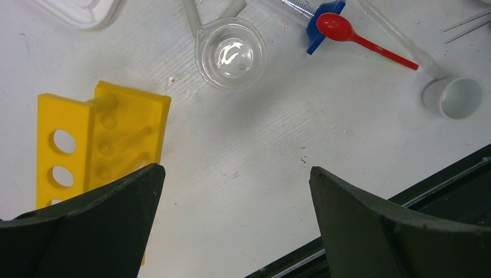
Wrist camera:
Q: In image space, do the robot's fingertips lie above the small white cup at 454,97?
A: No.
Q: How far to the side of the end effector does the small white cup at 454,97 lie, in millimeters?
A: About 229 millimeters right.
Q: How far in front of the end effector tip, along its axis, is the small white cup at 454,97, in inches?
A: Approximately 5.0 inches.
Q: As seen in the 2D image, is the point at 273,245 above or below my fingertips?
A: In the 2D image, the point at 273,245 is below the fingertips.
